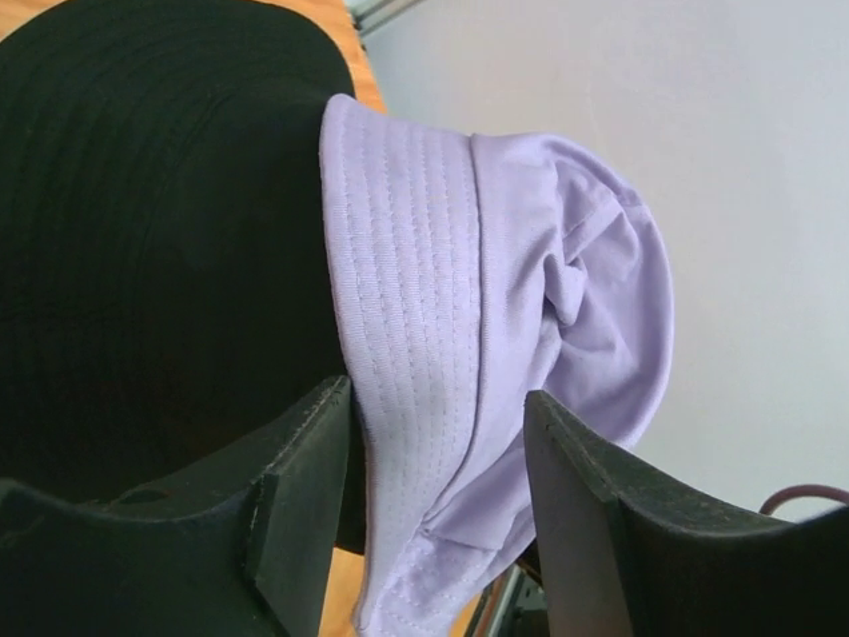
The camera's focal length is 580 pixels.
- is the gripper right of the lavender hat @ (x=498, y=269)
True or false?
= false
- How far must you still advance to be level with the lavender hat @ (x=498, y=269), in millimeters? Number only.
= 52
